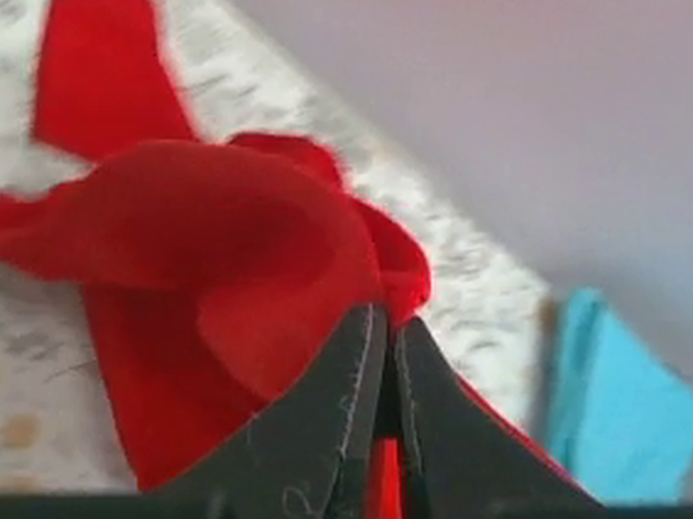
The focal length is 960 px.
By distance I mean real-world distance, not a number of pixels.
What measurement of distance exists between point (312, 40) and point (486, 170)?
195 millimetres

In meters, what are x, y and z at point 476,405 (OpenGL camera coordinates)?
(0.014, -0.015, -0.101)

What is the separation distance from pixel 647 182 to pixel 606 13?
197 mm

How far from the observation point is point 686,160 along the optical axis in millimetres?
735

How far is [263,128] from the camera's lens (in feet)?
2.292

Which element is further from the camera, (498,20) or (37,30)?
(498,20)

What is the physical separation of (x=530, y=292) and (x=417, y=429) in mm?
830

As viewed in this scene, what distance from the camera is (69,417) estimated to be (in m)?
0.567

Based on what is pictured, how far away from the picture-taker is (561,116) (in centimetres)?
72.5

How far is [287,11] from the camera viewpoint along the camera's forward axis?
2.301ft

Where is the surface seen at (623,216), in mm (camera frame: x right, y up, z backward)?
(242, 38, -828)

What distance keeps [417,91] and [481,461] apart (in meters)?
0.678

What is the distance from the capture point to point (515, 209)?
0.859 meters

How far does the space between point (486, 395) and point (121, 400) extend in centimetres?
36.3

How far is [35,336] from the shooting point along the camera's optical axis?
558 mm

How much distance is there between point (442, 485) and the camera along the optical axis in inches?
3.13

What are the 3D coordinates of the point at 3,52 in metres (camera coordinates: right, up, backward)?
(-0.200, 0.122, -0.566)

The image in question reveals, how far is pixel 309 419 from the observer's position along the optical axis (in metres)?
0.097

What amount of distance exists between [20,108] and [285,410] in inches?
20.26
